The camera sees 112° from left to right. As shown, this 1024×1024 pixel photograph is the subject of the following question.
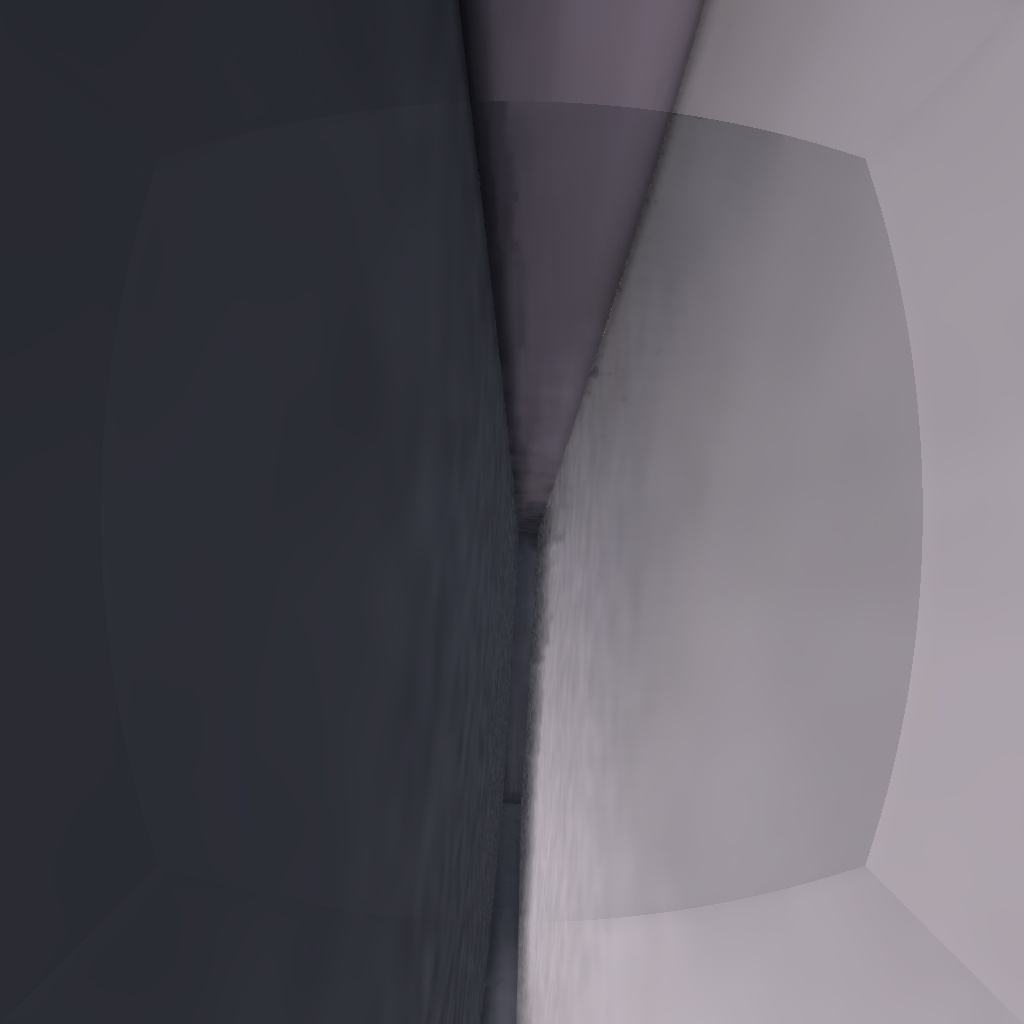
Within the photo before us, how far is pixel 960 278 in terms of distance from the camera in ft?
0.338

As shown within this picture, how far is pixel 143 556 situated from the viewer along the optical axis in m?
0.085

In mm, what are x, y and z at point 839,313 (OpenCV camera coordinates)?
(135, -82, 176)

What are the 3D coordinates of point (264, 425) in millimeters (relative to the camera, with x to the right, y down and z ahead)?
(-70, -24, 134)

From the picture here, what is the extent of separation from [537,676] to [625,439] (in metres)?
2.757

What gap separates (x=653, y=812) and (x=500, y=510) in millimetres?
1118

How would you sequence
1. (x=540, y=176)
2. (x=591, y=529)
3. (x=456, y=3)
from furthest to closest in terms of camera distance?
(x=591, y=529) → (x=540, y=176) → (x=456, y=3)

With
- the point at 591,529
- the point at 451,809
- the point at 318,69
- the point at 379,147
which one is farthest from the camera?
the point at 591,529

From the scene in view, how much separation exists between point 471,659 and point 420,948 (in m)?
0.473

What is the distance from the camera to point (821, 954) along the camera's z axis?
0.125 m

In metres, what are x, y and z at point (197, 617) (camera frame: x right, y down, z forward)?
(-0.073, 0.025, 0.105)

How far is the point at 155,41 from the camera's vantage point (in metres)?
0.054

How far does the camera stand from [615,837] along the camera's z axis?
1.698ft

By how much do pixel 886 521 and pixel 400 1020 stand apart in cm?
47.4

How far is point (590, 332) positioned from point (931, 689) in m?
0.895

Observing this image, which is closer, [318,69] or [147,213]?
[147,213]

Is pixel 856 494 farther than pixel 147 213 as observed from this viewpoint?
Yes

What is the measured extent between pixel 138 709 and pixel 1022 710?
0.656ft

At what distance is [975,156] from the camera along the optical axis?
82 mm

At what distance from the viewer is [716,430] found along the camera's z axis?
13.09 inches

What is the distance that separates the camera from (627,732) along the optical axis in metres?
0.534

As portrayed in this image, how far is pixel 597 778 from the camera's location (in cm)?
68.6

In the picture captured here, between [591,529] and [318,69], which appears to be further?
[591,529]
